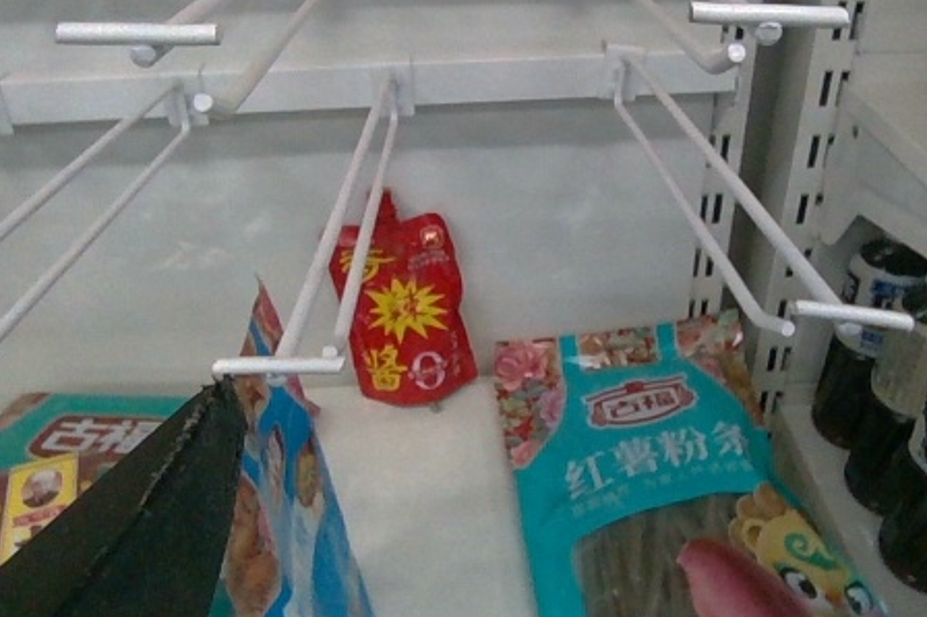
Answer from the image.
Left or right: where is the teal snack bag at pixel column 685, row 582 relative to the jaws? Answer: right
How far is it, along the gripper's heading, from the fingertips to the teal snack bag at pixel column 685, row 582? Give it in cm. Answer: About 22.1 cm along the axis.
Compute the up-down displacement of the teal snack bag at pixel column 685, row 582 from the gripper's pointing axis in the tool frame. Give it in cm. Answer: 33.1 cm down relative to the gripper axis.
